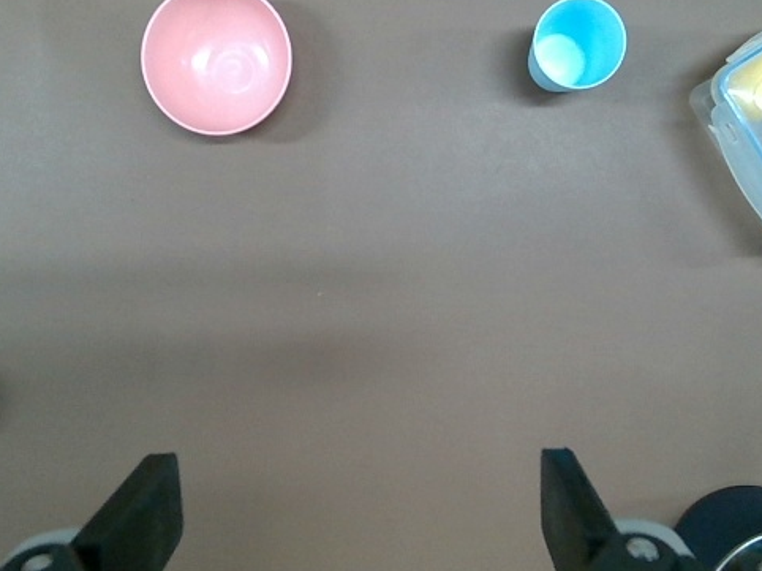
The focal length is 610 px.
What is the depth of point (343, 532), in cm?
62.1
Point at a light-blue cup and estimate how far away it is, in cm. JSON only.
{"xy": [580, 41], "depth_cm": 56.6}
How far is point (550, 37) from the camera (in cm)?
56.8
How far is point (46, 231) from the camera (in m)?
0.603
